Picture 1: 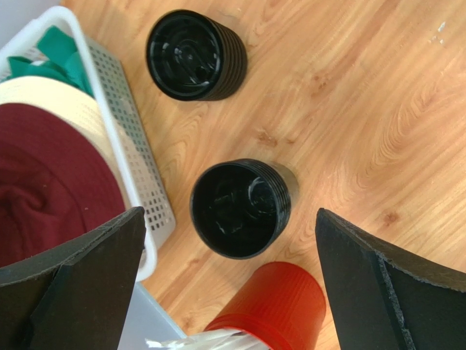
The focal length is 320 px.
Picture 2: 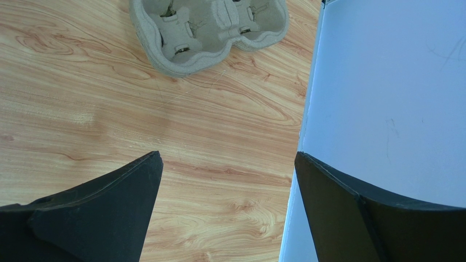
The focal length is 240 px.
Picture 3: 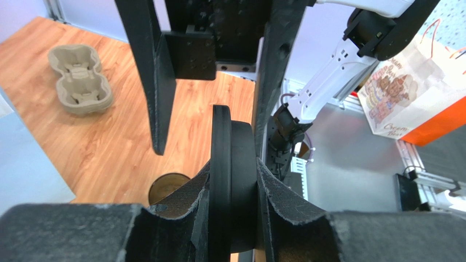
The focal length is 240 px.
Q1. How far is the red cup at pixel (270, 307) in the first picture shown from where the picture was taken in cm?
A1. 31

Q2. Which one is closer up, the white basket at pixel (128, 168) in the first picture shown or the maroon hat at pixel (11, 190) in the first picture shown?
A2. maroon hat

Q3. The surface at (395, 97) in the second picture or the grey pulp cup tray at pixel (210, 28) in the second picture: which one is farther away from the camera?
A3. surface at (395, 97) in the second picture

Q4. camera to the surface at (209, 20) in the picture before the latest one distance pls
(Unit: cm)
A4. 28

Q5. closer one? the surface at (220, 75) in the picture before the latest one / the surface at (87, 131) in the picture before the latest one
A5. surface at (87, 131) in the picture before the latest one

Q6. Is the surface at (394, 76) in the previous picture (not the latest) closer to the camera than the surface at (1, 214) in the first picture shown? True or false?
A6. false

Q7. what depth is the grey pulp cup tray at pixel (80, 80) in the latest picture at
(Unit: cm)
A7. 55

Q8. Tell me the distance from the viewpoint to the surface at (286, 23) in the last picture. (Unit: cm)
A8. 15

